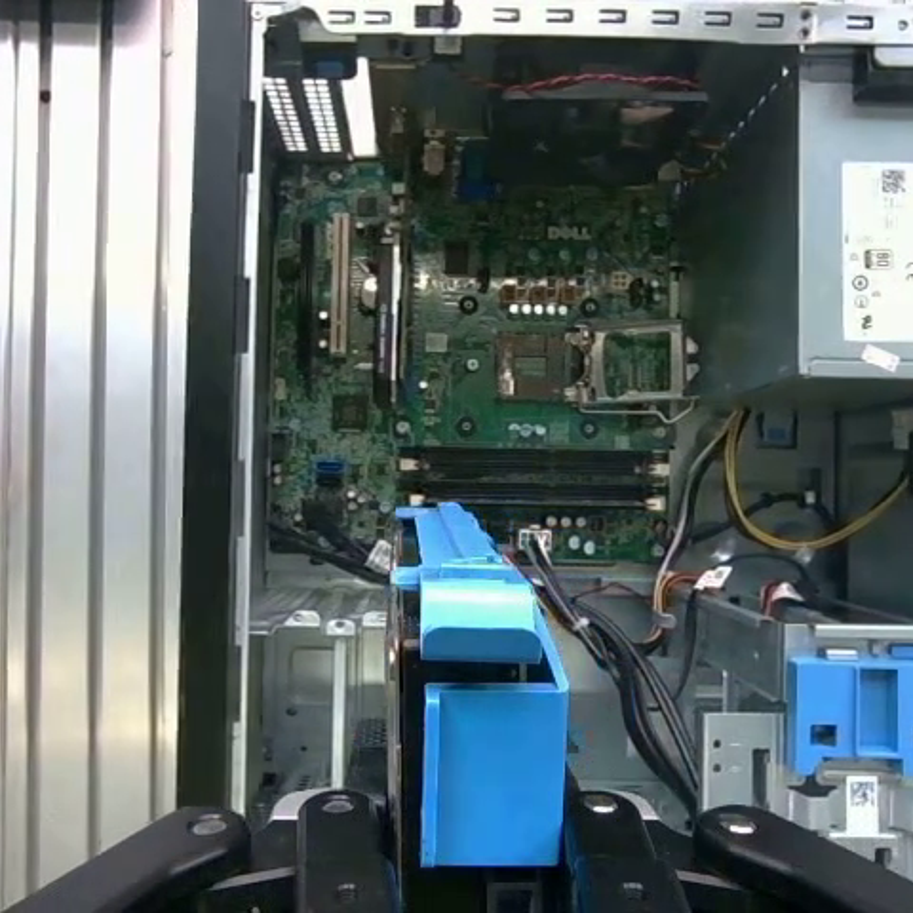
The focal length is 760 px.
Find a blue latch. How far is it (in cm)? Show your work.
Position in the image: (908, 708)
Edge pixels: (891, 651), (891, 763)
Span in the image = 763 − 651 = 112 px
Real span ≈ 4.5 cm
Depth = focal length × real span ÷ span in the image = 760 × 4.5 ÷ 112 = 30.5 cm
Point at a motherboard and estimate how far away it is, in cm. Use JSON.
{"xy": [480, 343], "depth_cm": 46.5}
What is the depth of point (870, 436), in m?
0.435
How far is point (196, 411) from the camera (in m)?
0.307
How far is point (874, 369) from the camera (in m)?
0.321
